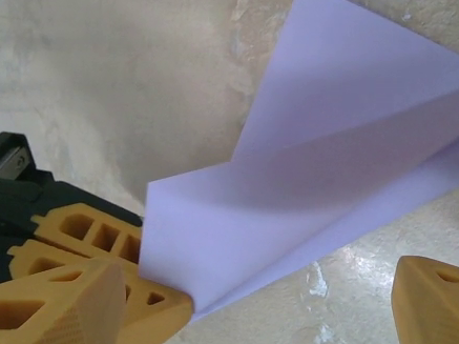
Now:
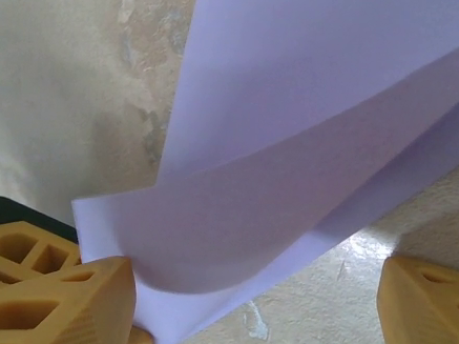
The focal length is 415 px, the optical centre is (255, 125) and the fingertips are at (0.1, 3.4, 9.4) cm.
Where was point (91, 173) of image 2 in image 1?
[187, 146]
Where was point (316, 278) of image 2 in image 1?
[377, 240]
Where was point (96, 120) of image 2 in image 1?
[198, 100]
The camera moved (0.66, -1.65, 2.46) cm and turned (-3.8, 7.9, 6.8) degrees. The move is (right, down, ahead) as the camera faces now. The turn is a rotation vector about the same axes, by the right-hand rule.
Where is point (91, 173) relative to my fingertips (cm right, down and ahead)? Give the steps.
Same point in image 1: (187, 146)
Lens distortion: small
With the camera's turn undone = (187, 146) rotated by (3.8, -7.9, -6.8) degrees = (128, 130)
Shift in y = 130 - 173 = -43 px
Pixels from centre = 130 - 125 = 5 px
Depth = (focal length · move down - pixels from centre · move ahead) / shift = (415 · (-1.65) - 5 · 2.46) / (-43) = (-684.75 - 12.3) / (-43) = -697.05 / (-43) = 16.2 cm
Right of the camera = (x - centre x) · depth / focal length = (91 - 255) · 16.2 / 415 = -6.4 cm
Down from the camera = (y - centre y) · depth / focal length = (173 - 125) · 16.2 / 415 = 1.9 cm
Offset = (right, down, depth) - fingertips = (-6.4, 1.9, 16.2) - (0.1, 3.4, 9.4) = (-6.5, -1.5, 6.8) cm
Between the fingers? no
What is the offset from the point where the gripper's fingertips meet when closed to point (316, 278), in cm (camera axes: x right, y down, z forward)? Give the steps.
Same point in image 1: (377, 240)
Lens distortion: small
With the camera's turn undone = (377, 240) rotated by (3.8, -7.9, -6.8) degrees = (326, 197)
Shift in y = 197 - 278 = -81 px
Pixels from centre = 197 - 125 = 72 px
Depth = (focal length · move down - pixels from centre · move ahead) / shift = (415 · (-1.65) - 72 · 2.46) / (-81) = (-684.75 - 177.12) / (-81) = -861.87 / (-81) = 10.6 cm
Right of the camera = (x - centre x) · depth / focal length = (316 - 255) · 10.6 / 415 = 1.6 cm
Down from the camera = (y - centre y) · depth / focal length = (278 - 125) · 10.6 / 415 = 3.9 cm
Offset = (right, down, depth) - fingertips = (1.6, 3.9, 10.6) - (0.1, 3.4, 9.4) = (1.5, 0.5, 1.2) cm
Between the fingers? maybe
